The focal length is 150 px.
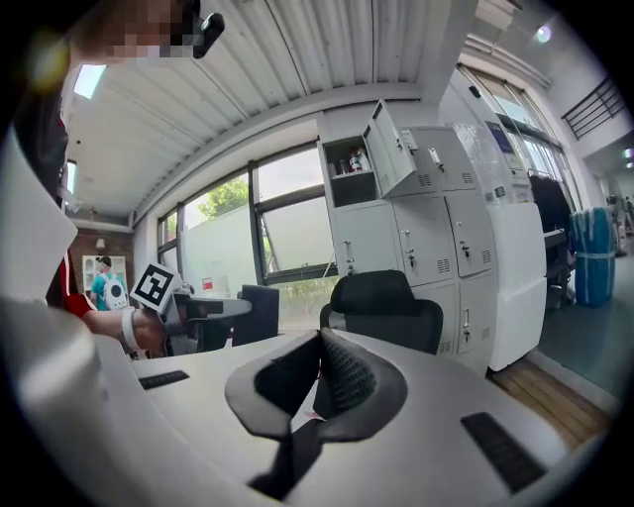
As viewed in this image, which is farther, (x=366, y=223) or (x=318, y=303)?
(x=318, y=303)

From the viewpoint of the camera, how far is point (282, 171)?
1712 mm

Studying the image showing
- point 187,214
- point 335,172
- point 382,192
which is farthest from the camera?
point 187,214

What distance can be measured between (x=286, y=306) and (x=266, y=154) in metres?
1.92

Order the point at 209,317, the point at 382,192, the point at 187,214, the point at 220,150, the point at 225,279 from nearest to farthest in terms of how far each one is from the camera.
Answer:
the point at 209,317, the point at 382,192, the point at 225,279, the point at 220,150, the point at 187,214

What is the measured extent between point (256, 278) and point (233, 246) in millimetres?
566

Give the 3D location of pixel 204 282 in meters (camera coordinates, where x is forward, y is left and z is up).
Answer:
(1.185, 1.054, -0.247)

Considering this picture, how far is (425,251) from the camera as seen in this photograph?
2.132 ft

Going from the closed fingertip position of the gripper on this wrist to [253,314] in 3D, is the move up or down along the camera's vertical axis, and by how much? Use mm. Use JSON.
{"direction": "down", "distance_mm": 48}

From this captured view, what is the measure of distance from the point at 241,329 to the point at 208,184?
2671 millimetres

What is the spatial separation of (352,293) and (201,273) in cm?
231.8

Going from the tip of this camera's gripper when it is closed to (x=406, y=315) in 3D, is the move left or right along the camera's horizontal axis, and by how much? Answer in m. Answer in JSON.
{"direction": "right", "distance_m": 0.350}

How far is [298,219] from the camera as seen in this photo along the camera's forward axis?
5.449 ft

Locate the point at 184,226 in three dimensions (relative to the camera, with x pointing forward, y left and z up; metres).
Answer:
(2.097, 2.346, 0.523)

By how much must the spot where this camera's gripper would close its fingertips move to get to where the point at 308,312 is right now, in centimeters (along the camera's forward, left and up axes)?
(147.6, 10.3, -56.4)

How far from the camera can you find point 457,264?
609 mm

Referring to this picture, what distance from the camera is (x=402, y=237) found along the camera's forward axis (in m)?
0.68

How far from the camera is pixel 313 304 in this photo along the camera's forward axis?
1.57 meters

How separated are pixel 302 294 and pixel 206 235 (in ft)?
5.56

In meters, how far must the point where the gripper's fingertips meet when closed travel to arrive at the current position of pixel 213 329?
0.19

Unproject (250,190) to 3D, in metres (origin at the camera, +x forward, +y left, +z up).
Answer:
(1.666, 0.840, 0.804)

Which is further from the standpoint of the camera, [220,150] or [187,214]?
[187,214]

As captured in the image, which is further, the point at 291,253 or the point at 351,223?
the point at 291,253

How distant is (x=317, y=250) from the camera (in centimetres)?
161.9

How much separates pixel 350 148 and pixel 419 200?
0.55 m

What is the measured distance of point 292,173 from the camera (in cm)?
168.1

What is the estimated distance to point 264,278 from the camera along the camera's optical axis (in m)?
1.62
